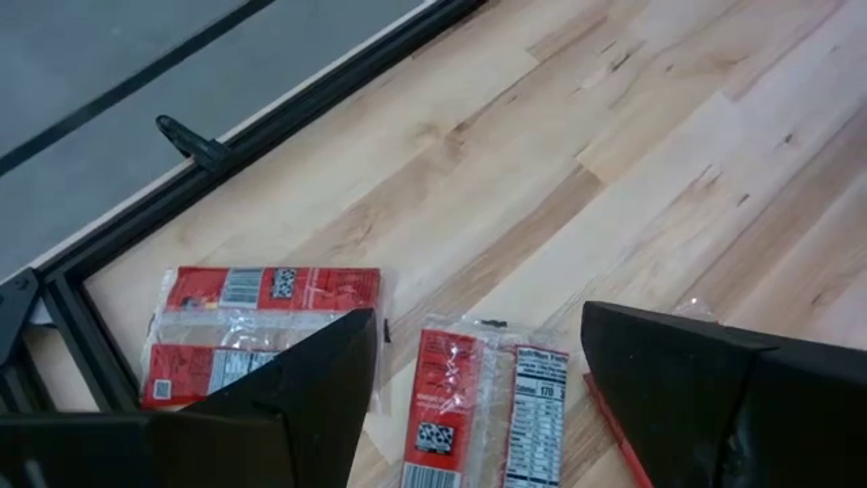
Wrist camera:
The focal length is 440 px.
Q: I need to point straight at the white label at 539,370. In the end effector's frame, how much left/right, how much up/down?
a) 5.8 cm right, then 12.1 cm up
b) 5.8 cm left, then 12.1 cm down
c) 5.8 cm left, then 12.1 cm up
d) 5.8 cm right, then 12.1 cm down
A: d) 5.8 cm right, then 12.1 cm down
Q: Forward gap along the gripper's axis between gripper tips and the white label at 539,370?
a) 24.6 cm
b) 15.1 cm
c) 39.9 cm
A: b) 15.1 cm
